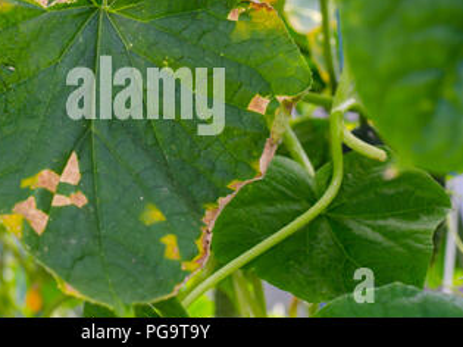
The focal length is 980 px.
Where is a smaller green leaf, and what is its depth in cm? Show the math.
Position in the image: (338, 233)
Endpoints: (215, 233), (444, 215)
Apparent size = sqrt((444 - 215)^2 + (233 - 215)^2) = 230 px
Physical size ≈ 9.7 cm
Distance = focal length * physical size / apparent size = 980 * 9.7 / 230 = 41.3 cm
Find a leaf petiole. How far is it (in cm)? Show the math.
Position in the image: (306, 216)
Endpoints: (188, 305), (350, 78)
Apparent size = sqrt((350 - 188)^2 + (305 - 78)^2) = 279 px
Physical size ≈ 11.3 cm
Distance = focal length * physical size / apparent size = 980 * 11.3 / 279 = 39.7 cm
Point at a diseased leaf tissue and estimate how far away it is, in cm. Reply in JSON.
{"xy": [19, 113], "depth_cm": 35.0}
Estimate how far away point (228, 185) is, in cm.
35.0
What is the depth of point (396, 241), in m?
0.410
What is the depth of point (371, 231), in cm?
41.6
